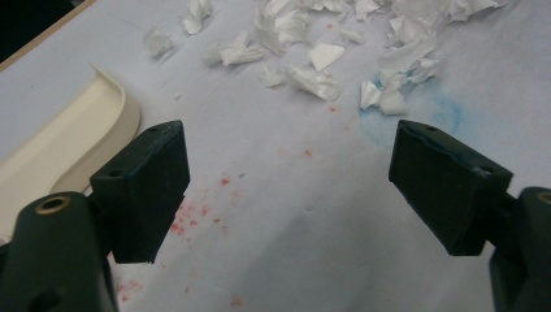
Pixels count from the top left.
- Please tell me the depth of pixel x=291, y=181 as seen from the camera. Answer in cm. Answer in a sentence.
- The distance from the camera to pixel x=291, y=181 is 14 centimetres.
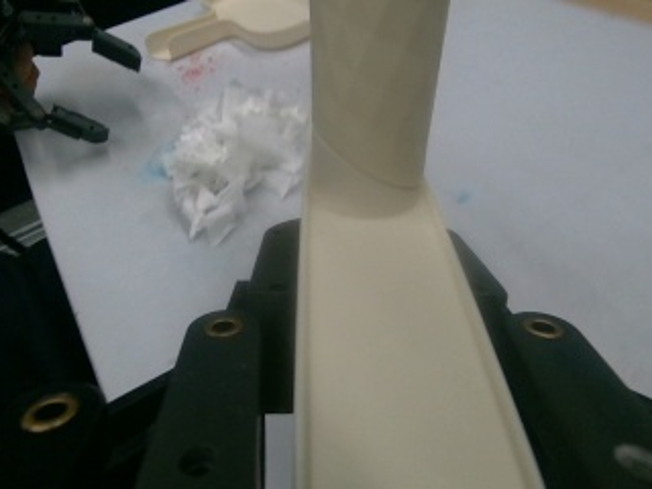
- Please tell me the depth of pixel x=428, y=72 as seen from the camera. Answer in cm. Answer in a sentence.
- The distance from the camera to pixel x=428, y=72 is 9 centimetres.
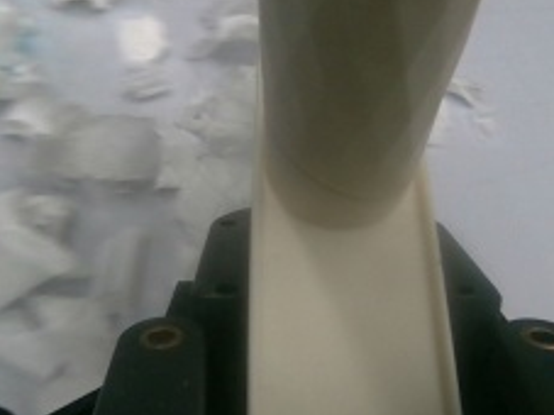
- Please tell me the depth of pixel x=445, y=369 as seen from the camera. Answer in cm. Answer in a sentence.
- The distance from the camera to pixel x=445, y=369 is 7 centimetres.
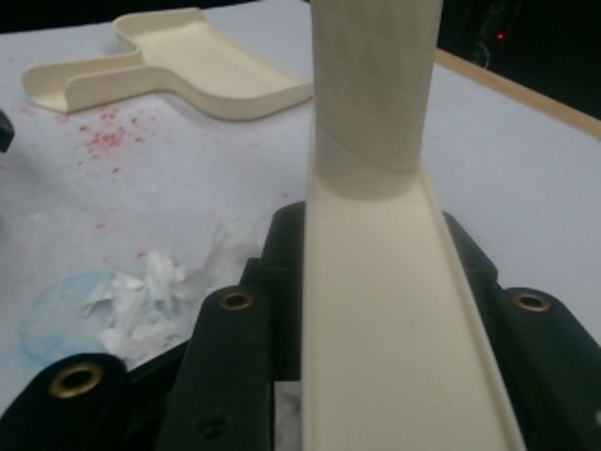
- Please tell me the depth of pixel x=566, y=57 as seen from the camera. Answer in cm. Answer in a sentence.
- The distance from the camera to pixel x=566, y=57 is 144 centimetres.
